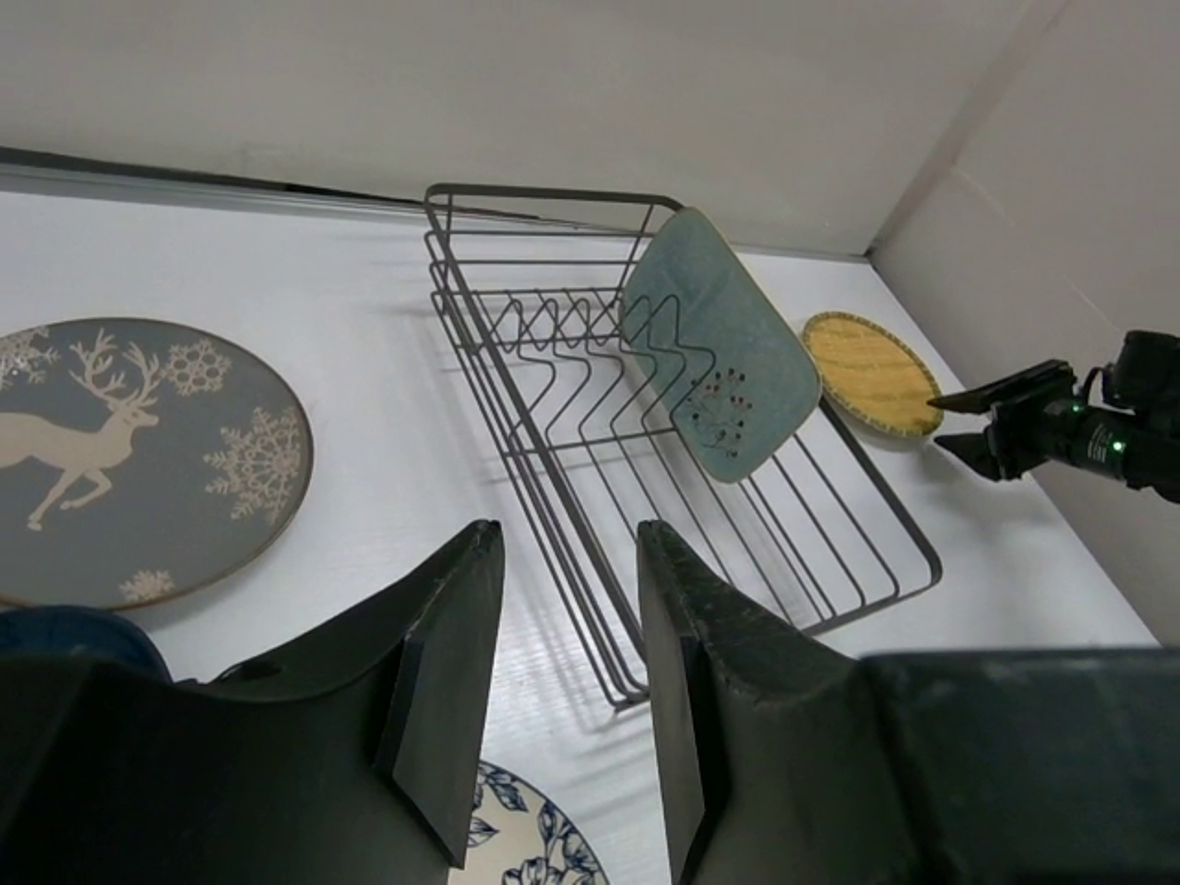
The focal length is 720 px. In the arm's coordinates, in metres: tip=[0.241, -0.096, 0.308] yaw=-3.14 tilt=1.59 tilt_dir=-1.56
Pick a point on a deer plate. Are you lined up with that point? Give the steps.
Deer plate: at (129, 461)
Going straight down, the gripper lands at: (379, 843)
Error right in the picture: about -0.185 m
Error up in the picture: about 0.190 m
Picture right, in the arm's axes = (cos(yaw), sin(yaw)) = (cos(-3.14), sin(-3.14)) = (-1.000, -0.002)
Picture up, in the arm's axes = (-sin(yaw), cos(yaw)) = (0.002, -1.000)
Move = error right * picture right + error up * picture up = -0.185 * (-1.000, -0.002) + 0.190 * (0.002, -1.000) = (0.185, -0.190) m
New position = tip + move = (0.241, -0.096) + (0.185, -0.190) = (0.426, -0.286) m
Distance to move = sqrt(0.185^2 + (-0.190)^2) = 0.265 m
Lined up (within 0.02 m)? 0.265 >= 0.02, so no
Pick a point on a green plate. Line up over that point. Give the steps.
Green plate: at (729, 351)
Going straight down, the gripper lands at: (379, 843)
Error right in the picture: about 0.188 m
Error up in the picture: about 0.334 m
Picture right, in the arm's axes = (cos(yaw), sin(yaw)) = (cos(-3.14), sin(-3.14)) = (-1.000, -0.002)
Picture up, in the arm's axes = (-sin(yaw), cos(yaw)) = (0.002, -1.000)
Move = error right * picture right + error up * picture up = 0.188 * (-1.000, -0.002) + 0.334 * (0.002, -1.000) = (-0.187, -0.334) m
New position = tip + move = (0.241, -0.096) + (-0.187, -0.334) = (0.054, -0.430) m
Distance to move = sqrt((-0.187)^2 + (-0.334)^2) = 0.383 m
Lined up before the move (within 0.02 m)? 0.383 >= 0.02, so no
